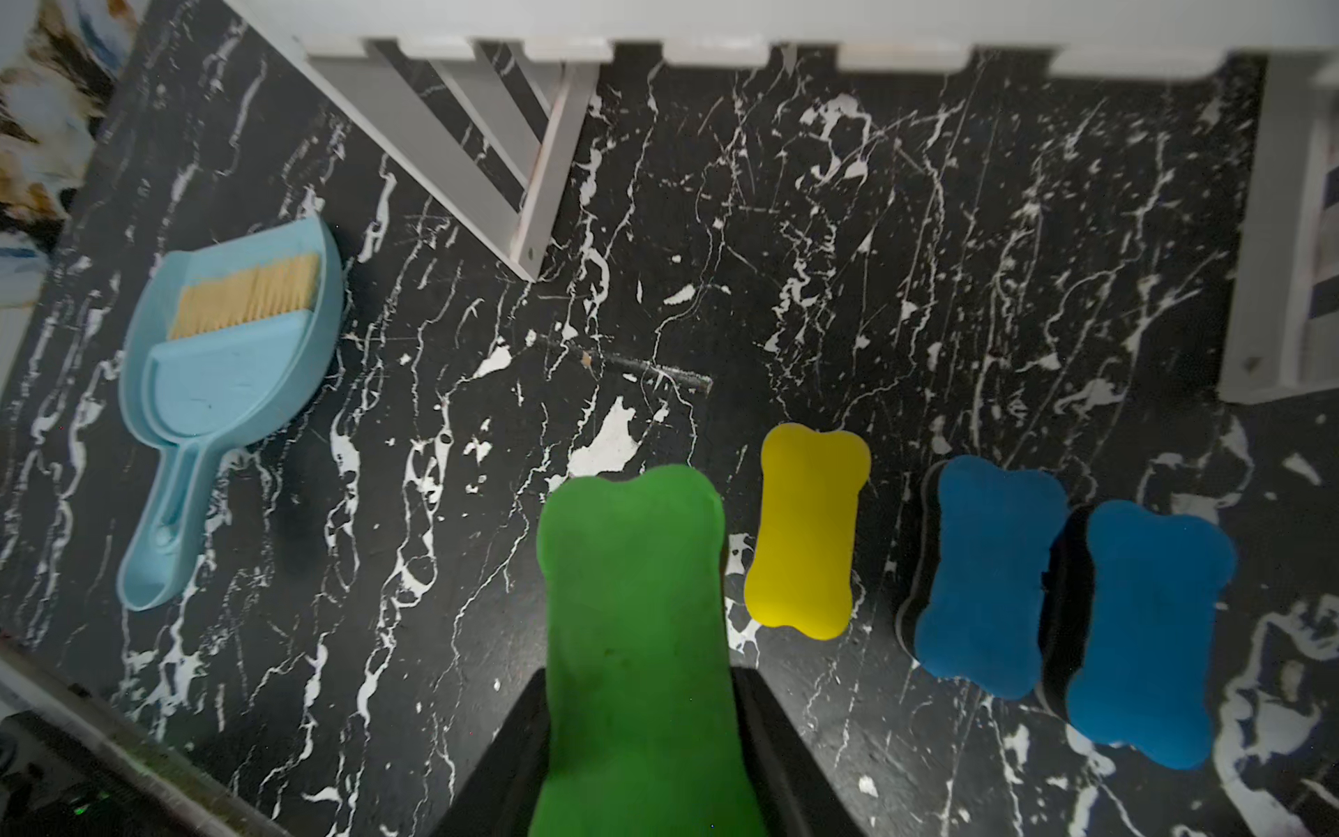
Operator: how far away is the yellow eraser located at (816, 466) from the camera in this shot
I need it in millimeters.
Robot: 178 millimeters
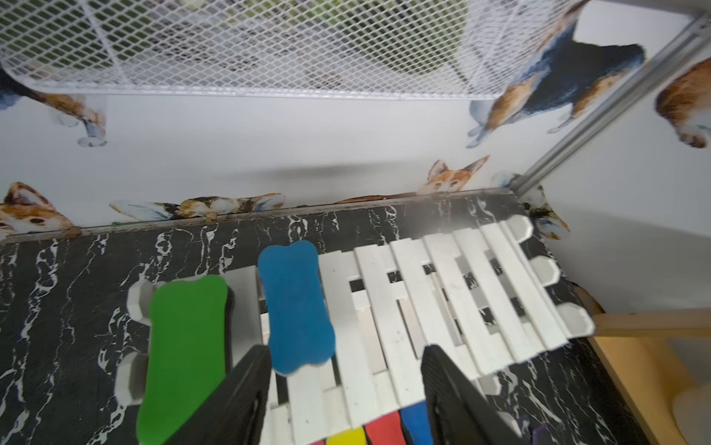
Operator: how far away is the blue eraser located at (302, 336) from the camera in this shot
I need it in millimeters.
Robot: 136 millimeters
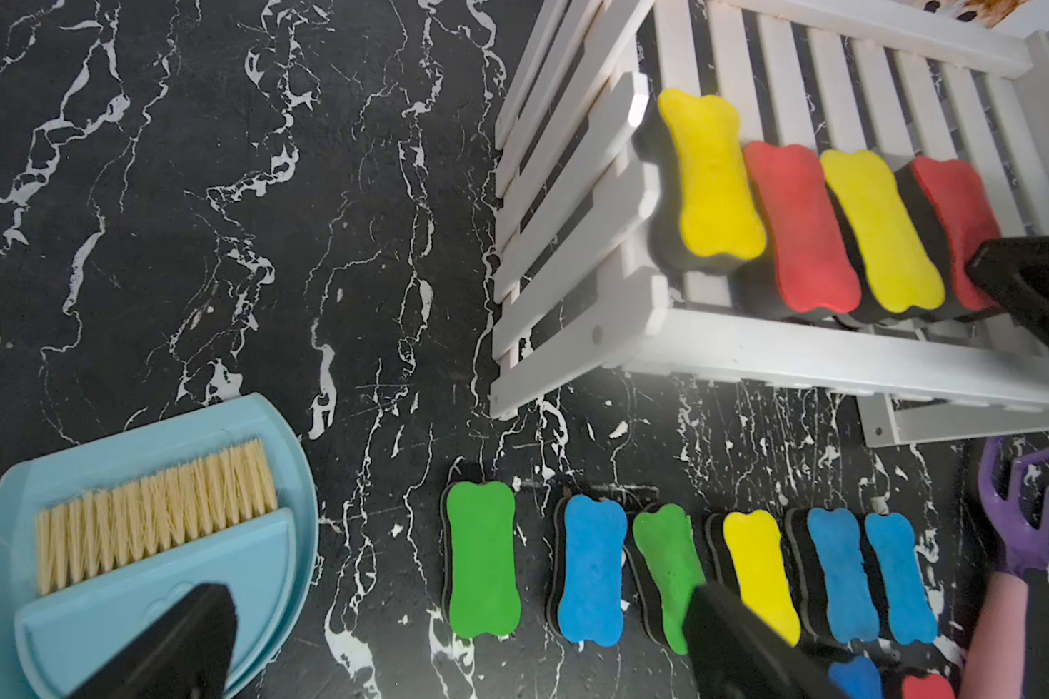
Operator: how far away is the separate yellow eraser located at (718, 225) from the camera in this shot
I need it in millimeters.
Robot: 180 millimeters
